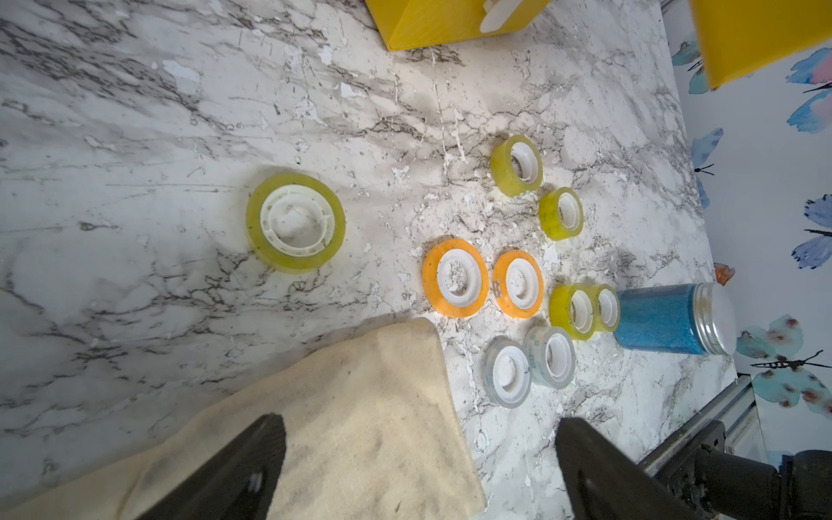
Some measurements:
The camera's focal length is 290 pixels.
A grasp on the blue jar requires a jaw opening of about 2.4 inches.
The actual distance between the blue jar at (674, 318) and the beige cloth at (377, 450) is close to 11.3 inches.
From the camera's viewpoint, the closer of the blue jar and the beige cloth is the beige cloth.
